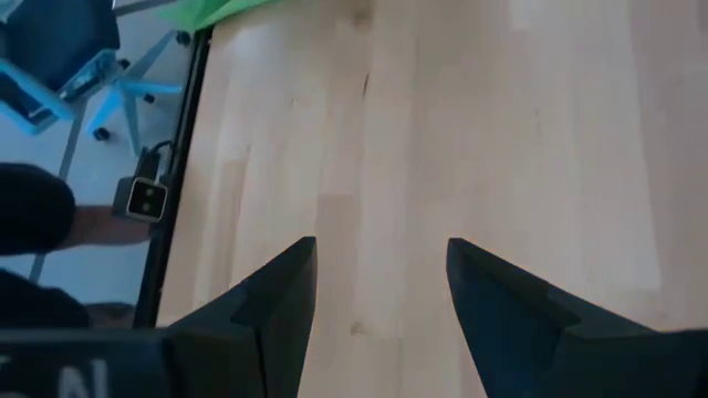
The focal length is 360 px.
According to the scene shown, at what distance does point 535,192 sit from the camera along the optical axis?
11.80 inches

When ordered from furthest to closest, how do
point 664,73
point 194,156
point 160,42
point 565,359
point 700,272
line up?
point 160,42 > point 194,156 > point 664,73 > point 700,272 > point 565,359

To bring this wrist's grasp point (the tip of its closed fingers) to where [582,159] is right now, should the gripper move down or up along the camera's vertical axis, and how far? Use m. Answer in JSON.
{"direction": "up", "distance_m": 0.052}

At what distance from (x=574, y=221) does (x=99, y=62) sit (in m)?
1.618

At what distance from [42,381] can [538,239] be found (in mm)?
314

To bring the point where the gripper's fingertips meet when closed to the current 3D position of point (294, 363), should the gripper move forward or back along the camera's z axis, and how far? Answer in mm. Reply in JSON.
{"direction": "back", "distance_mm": 28}

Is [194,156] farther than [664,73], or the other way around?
[194,156]

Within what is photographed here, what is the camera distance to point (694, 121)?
27.3 cm

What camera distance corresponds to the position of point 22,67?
1292 mm

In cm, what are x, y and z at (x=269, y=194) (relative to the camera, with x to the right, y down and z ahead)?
(-9.2, -0.7, 39.3)

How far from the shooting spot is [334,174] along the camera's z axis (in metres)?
0.370

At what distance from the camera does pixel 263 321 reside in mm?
60

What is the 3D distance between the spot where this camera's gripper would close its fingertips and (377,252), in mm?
228

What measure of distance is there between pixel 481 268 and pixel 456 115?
0.929 ft

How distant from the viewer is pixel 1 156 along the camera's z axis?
83.42 inches

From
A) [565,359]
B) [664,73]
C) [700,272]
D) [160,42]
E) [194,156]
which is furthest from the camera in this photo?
[160,42]

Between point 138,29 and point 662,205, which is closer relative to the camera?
point 662,205

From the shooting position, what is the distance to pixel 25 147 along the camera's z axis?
2066 mm

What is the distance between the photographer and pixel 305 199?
375 mm

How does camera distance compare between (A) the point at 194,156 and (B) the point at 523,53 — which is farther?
(A) the point at 194,156

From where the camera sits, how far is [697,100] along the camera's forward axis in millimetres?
276

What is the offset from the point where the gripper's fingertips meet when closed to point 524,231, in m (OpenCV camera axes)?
(0.132, 0.007, 0.186)

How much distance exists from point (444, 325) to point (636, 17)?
1.028 feet

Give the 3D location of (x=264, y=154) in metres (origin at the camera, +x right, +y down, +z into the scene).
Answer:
(-0.101, -0.053, 0.408)

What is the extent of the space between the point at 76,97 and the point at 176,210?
4.316 feet

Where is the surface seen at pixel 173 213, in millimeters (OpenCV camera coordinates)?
(-220, 16, 435)

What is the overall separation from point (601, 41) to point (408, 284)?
0.273m
